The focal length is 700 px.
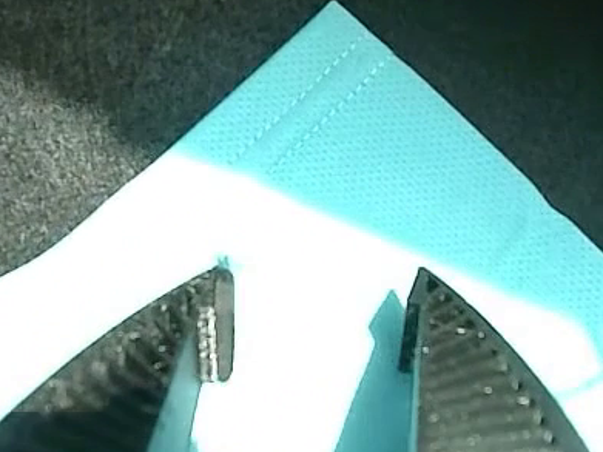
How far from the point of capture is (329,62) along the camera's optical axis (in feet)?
0.496

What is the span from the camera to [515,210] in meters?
0.152

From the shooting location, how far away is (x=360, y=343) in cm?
14.0

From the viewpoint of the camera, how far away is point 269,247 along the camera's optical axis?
142 mm

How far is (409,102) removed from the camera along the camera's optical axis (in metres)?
0.153

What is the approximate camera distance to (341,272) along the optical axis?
0.141 m

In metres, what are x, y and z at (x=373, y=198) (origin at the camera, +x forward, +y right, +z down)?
(0.147, 0.015, -0.006)

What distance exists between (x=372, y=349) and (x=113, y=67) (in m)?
0.080

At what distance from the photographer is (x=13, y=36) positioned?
0.144 meters

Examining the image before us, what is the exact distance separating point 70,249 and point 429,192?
0.251 ft

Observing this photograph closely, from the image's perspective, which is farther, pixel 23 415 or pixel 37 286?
pixel 37 286

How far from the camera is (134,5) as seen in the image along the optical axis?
5.80 inches

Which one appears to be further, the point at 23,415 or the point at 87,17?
the point at 87,17

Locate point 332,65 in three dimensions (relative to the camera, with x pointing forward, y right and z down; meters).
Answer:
(0.151, 0.007, -0.035)

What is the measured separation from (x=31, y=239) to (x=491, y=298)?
0.094m

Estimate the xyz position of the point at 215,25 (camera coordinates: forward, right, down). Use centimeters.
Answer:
(14.9, -1.9, -4.4)

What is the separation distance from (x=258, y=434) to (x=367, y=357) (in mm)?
26

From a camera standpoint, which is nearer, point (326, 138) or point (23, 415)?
point (23, 415)

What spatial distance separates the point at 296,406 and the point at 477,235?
0.050m

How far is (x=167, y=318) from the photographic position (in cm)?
11.9

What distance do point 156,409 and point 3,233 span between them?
65 mm
